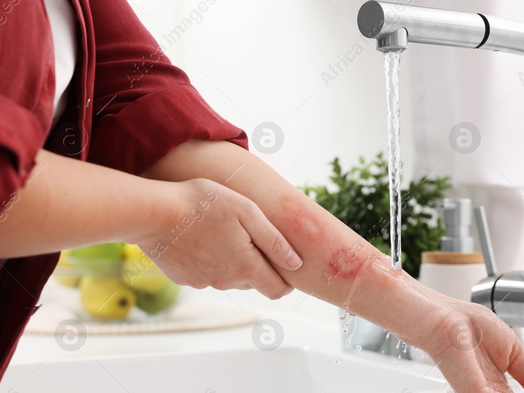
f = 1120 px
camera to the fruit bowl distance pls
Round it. Somewhere near 2.0 m.
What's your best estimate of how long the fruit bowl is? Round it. It's 0.2 m long.
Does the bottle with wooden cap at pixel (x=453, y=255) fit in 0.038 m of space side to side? no
